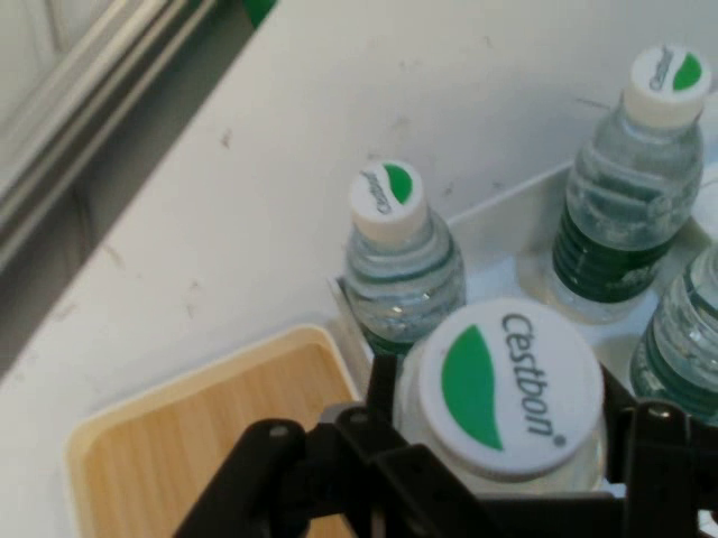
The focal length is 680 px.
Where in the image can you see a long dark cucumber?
The camera can't see the long dark cucumber from here.

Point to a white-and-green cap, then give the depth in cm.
(490, 387), 14.7 cm

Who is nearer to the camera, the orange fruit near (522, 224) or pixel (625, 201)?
No orange fruit in view, so I can't say.

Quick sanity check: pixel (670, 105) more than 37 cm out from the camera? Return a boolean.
False

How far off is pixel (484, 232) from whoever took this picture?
41.5 cm or so.

